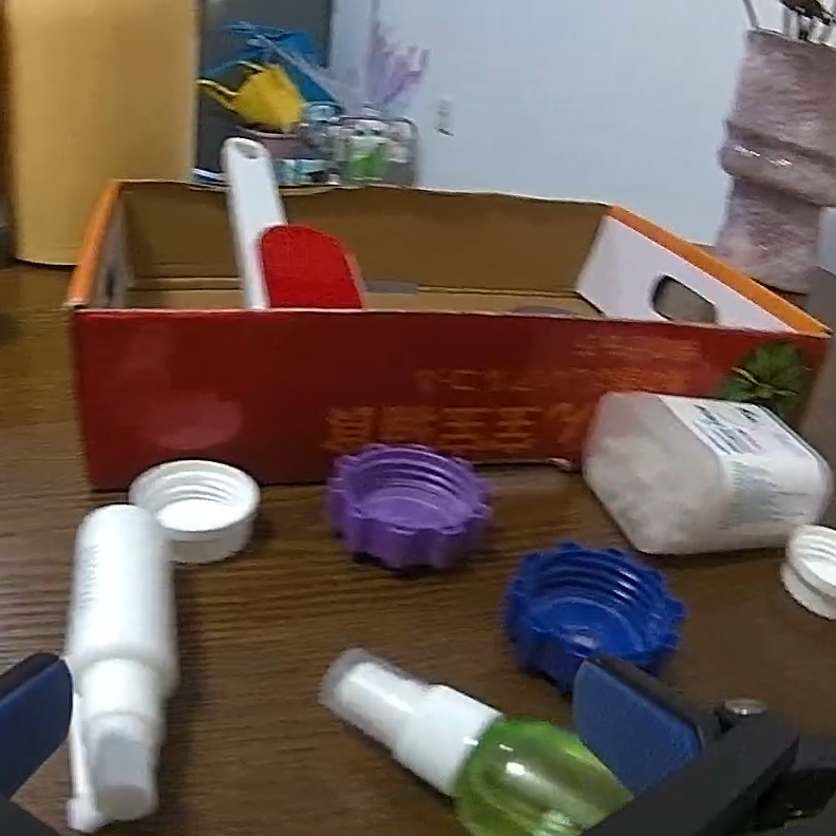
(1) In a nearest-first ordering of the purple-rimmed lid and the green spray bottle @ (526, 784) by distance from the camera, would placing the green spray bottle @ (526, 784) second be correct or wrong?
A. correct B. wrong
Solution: B
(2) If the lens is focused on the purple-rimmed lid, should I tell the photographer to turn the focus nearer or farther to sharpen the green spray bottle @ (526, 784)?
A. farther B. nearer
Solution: B
